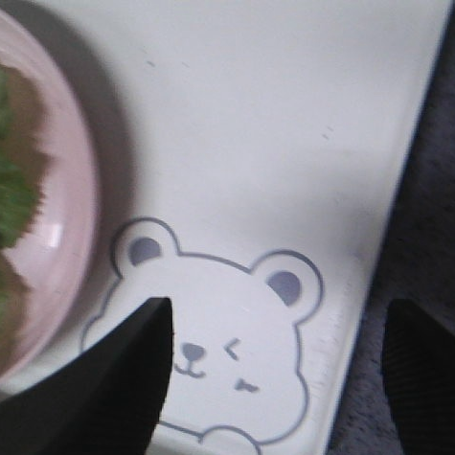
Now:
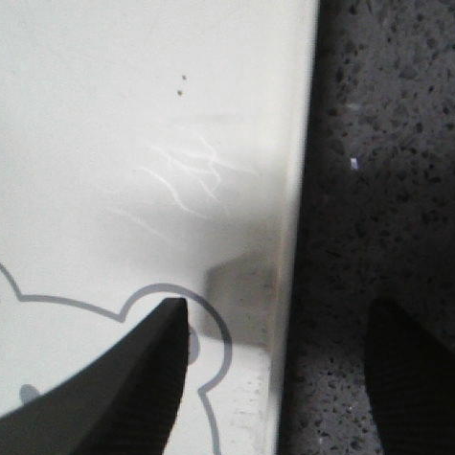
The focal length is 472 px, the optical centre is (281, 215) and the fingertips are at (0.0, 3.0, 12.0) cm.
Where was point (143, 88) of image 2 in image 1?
[302, 131]
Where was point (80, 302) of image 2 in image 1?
[223, 259]
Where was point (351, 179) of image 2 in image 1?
[418, 196]
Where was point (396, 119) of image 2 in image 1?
[450, 165]
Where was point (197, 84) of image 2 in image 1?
[338, 133]
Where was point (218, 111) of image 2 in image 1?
[347, 150]
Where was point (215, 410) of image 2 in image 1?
[302, 339]
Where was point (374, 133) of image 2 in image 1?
[436, 171]
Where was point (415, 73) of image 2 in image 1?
out of view
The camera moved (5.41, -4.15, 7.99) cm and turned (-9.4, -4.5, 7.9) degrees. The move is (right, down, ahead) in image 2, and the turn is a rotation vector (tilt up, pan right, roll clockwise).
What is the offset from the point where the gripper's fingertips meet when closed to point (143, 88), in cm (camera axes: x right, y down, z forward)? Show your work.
In image 1: (302, 131)
Lens distortion: small
With the camera's turn undone = (302, 131) rotated by (9.4, 4.5, -7.9) degrees = (323, 43)
Parallax in x = 323 − 143 = 180 px
Pixels from centre = 323 − 281 = 42 px
Depth = (focal length × move right − pixels from centre × move ahead) ÷ parallax = (472 × 5.41 − 42 × 7.99) ÷ 180 = (2553.52 − 335.58) ÷ 180 = 2217.94 ÷ 180 = 12.3 cm
Right of the camera = (x − centre x) × depth ÷ focal length = (143 − 281) × 12.3 ÷ 472 = -3.6 cm
Down from the camera = (y − centre y) × depth ÷ focal length = (88 − 215) × 12.3 ÷ 472 = -3.3 cm
From the fingertips = (right, down, depth) − fingertips = (-3.6, -3.3, 12.3) − (0.0, 3.0, 12.0) = (-3.6, -6.3, 0.3) cm
Between the fingers? no
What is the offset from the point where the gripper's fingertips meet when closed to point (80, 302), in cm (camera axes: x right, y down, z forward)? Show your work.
In image 1: (223, 259)
Lens distortion: small
With the camera's turn undone = (223, 259) rotated by (9.4, 4.5, -7.9) degrees = (262, 186)
Parallax in x = 262 − 80 = 182 px
Pixels from centre = 262 − 281 = -19 px
Depth = (focal length × move right − pixels from centre × move ahead) ÷ parallax = (472 × 5.41 − (-19) × 7.99) ÷ 182 = (2553.52 − (-151.81)) ÷ 182 = 2705.33 ÷ 182 = 14.9 cm
Right of the camera = (x − centre x) × depth ÷ focal length = (80 − 281) × 14.9 ÷ 472 = -6.3 cm
Down from the camera = (y − centre y) × depth ÷ focal length = (302 − 215) × 14.9 ÷ 472 = 2.7 cm
From the fingertips = (right, down, depth) − fingertips = (-6.3, 2.7, 14.9) − (0.0, 3.0, 12.0) = (-6.3, -0.3, 2.9) cm
Between the fingers? no
